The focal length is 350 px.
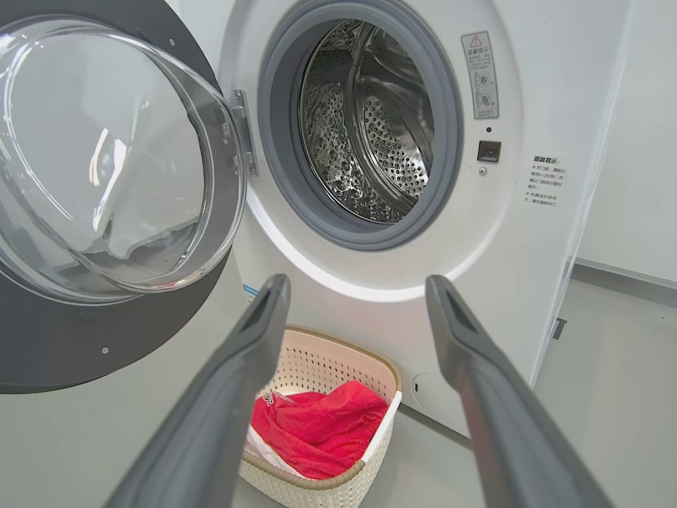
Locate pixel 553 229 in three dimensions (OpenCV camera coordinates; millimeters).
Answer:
(195, -22, 312)

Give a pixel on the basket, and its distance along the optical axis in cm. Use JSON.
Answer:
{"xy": [316, 360], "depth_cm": 54.9}

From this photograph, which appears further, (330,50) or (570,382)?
(570,382)

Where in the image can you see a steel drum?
(372, 134)

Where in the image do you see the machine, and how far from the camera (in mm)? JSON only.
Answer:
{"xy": [506, 233], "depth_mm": 338}

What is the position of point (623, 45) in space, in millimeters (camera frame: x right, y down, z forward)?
(206, -151, 251)

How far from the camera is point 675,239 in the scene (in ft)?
2.238

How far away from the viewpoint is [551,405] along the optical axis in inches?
21.56

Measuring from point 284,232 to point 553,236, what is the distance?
1.246 feet

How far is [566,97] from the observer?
0.276 m

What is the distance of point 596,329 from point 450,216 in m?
0.577

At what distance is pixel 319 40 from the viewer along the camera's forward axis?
0.453 m

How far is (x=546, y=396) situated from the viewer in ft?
1.847

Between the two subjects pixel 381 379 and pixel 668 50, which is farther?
pixel 668 50

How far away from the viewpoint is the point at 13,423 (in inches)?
21.95

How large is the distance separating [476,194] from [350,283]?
0.222 meters

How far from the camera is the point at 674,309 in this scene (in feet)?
2.470

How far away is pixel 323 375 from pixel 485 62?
0.462 metres

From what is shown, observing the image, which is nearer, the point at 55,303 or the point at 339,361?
the point at 55,303

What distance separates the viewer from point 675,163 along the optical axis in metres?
0.640
